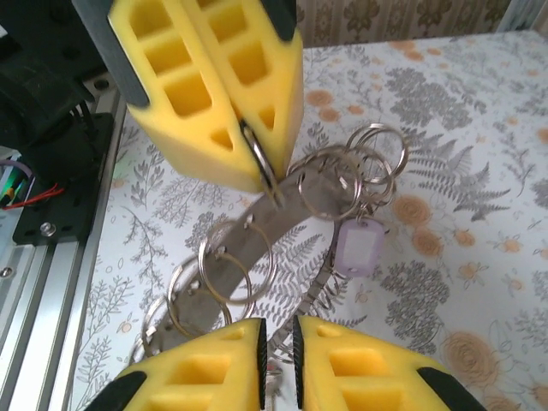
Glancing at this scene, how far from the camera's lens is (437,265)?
12.26 inches

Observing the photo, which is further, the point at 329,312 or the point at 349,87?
the point at 349,87

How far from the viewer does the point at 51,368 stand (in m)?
0.26

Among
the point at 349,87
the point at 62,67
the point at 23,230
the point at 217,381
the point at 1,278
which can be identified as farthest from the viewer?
the point at 349,87

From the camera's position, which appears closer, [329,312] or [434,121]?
[329,312]

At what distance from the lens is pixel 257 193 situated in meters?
0.10

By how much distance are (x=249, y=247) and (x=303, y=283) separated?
0.687 feet

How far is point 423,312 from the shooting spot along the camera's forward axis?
0.28 metres

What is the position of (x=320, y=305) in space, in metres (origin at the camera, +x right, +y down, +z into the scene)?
(0.038, 0.087, 0.289)

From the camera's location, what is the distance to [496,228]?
1.104ft

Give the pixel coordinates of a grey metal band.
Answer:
[276,213]

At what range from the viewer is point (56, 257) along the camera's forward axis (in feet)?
1.06

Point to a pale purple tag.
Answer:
[360,245]

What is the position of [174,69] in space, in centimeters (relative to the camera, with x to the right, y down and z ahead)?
(-2.9, -3.8, 9.3)

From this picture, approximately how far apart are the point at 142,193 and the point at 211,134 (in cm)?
31.3

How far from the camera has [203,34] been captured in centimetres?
8.9

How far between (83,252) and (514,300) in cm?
40.3

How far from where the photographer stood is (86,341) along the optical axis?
0.27 m

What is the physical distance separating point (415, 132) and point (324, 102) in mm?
130
